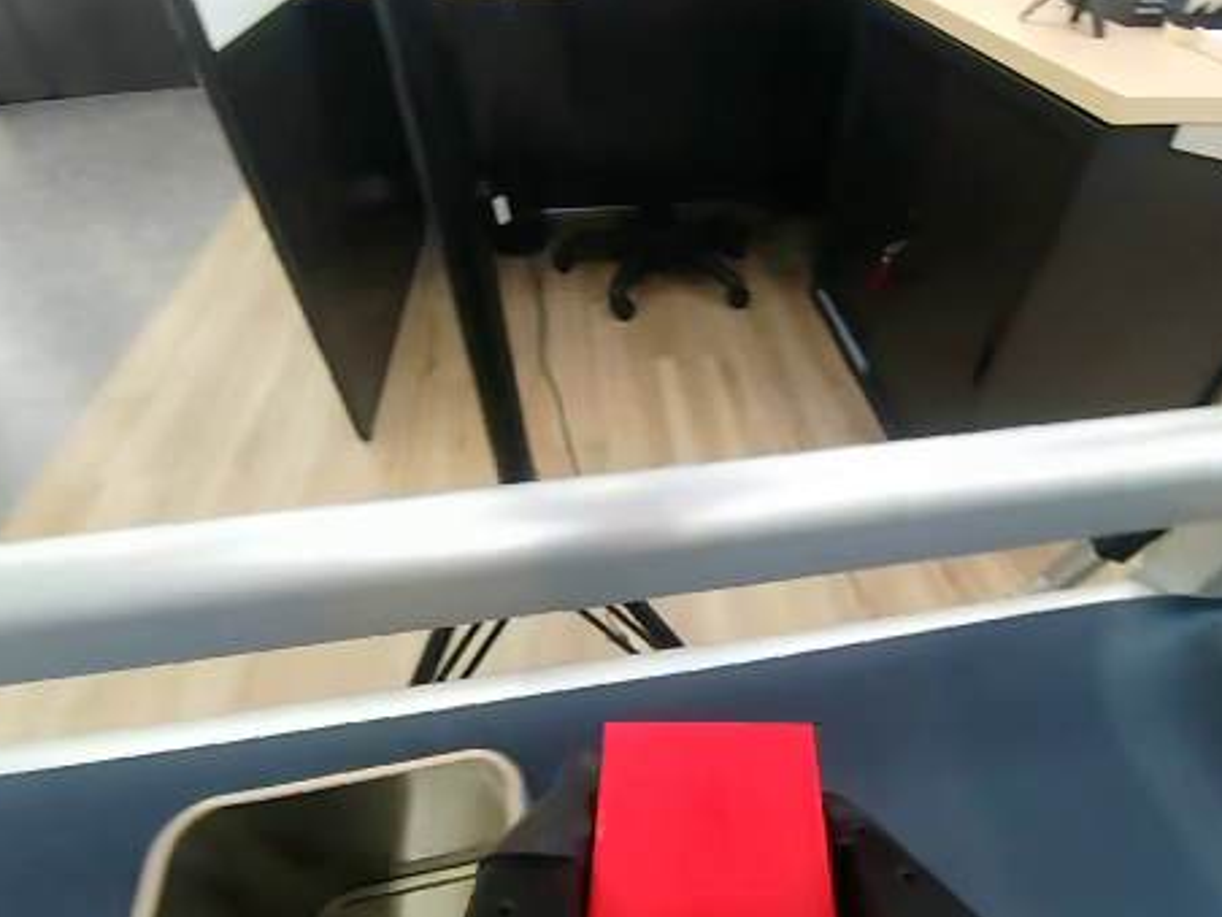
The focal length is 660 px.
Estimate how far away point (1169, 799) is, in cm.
23.8
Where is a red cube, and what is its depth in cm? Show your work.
Pixel: (704, 858)
Endpoints: (593, 860), (828, 860)
Size in pixels = 828 - 593 = 235 px
Physical size ~ 4.0 cm
Distance from the camera = focal length * physical size / size in pixels = 660 * 4.0 / 235 = 11.2 cm
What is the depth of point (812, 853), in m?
0.113
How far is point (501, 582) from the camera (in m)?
0.205
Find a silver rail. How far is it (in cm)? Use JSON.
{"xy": [636, 536], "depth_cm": 20.3}
